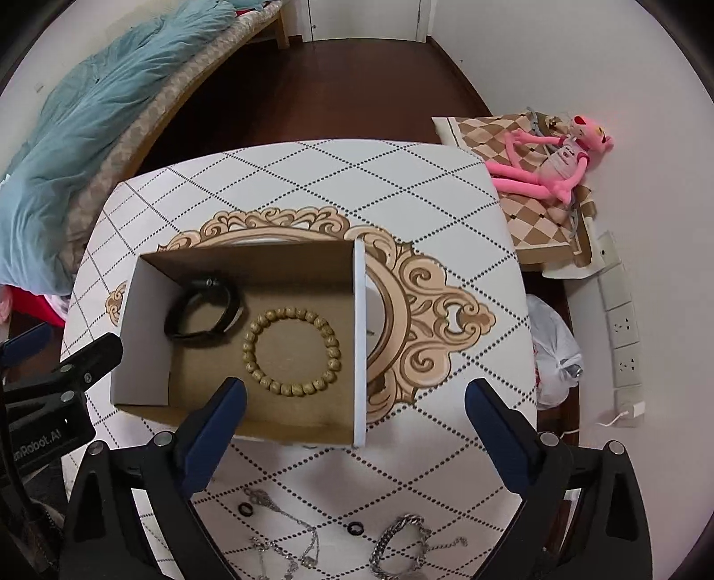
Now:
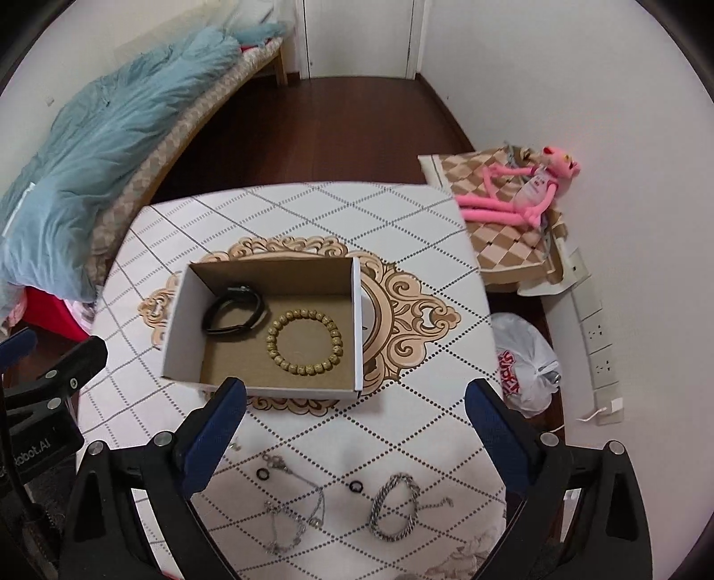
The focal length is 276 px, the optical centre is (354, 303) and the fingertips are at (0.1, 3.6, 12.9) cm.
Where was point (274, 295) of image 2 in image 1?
[253, 286]
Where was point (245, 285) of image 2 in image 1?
[212, 277]
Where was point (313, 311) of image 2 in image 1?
[302, 310]
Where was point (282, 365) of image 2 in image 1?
[262, 382]
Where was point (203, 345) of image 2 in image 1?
[169, 353]
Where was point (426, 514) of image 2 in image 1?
[436, 555]
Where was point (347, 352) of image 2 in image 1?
[346, 366]
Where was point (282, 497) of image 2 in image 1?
[269, 534]
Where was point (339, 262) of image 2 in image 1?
[336, 245]
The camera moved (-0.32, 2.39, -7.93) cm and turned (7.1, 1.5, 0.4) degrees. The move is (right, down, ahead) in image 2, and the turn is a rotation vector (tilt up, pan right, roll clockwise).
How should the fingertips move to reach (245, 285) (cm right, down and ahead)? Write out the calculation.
In image 1: (212, 277)
Lens distortion: too large to triangulate
Estimated depth ≈ 28.2 cm
Right of the camera ≈ -11.8 cm
Down from the camera ≈ -1.9 cm
From the fingertips = (right, down, depth) - fingertips = (-11.8, -1.9, 28.2) - (0.1, 3.6, 12.9) = (-11.9, -5.5, 15.3) cm
Between the fingers? no
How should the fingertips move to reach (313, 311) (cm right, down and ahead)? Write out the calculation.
In image 1: (302, 310)
Lens distortion: small
With the camera's turn undone = (302, 310) rotated by (-7.1, -1.5, -0.4) degrees = (294, 345)
Parallax in y = 345 - 311 = 34 px
Pixels from centre = 345 - 303 = 42 px
Depth = (focal length · move down - pixels from centre · move ahead) / parallax = (276 · 2.39 - 42 · (-7.93)) / 34 = (659.64 - (-333.06)) / 34 = 992.7 / 34 = 29.2 cm
Right of the camera = (x - centre x) · depth / focal length = (313 - 354) · 29.2 / 276 = -4.3 cm
Down from the camera = (y - centre y) · depth / focal length = (311 - 303) · 29.2 / 276 = 0.8 cm
From the fingertips = (right, down, depth) - fingertips = (-4.3, 0.8, 29.2) - (0.1, 3.6, 12.9) = (-4.4, -2.8, 16.3) cm
Between the fingers? no
